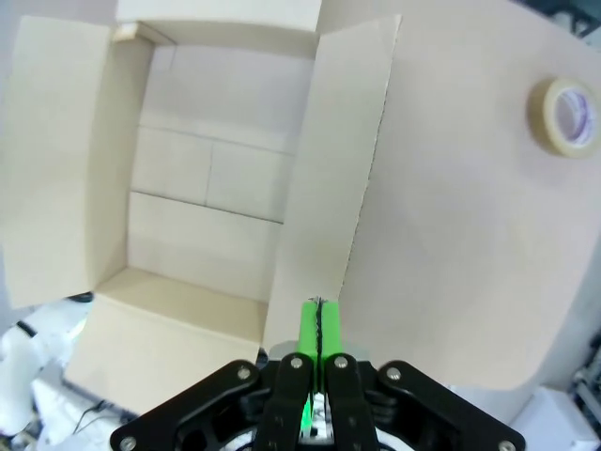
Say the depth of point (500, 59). approximately 36.0 cm
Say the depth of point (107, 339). approximately 37.6 cm
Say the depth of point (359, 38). approximately 23.1 cm
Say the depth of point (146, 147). approximately 44.6 cm
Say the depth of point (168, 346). approximately 38.5 cm
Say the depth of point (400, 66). approximately 38.3 cm
